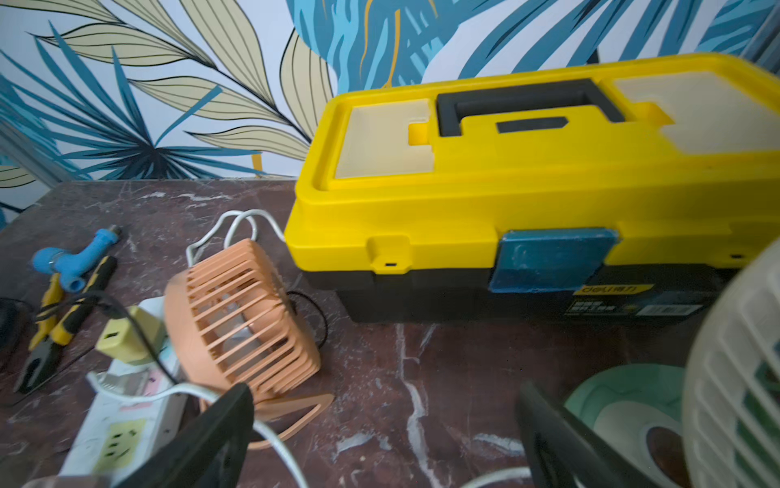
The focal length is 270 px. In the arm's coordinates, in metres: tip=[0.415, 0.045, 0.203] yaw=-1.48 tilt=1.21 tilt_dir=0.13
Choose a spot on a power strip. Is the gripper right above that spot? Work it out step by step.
Power strip: at (123, 432)
Where the gripper would land: (411, 464)
Offset right in the image ≈ -0.261 m
Offset up in the image ≈ 0.021 m
Image right, in the arm's axes = (cos(yaw), sin(yaw)) = (cos(-1.48), sin(-1.48)) = (0.091, -0.996)
Image up, in the arm's axes = (-sin(yaw), cos(yaw)) = (0.996, 0.091)
Move = offset right × image right + offset up × image up = -0.261 × (0.091, -0.996) + 0.021 × (0.996, 0.091) = (-0.003, 0.262) m
Target = tip + move = (0.415, 0.045) + (-0.003, 0.262) = (0.412, 0.307) m
Distance to move = √((-0.003)² + 0.262²) = 0.262 m
Lined up (within 0.02 m)? 0.262 ≥ 0.02, so no
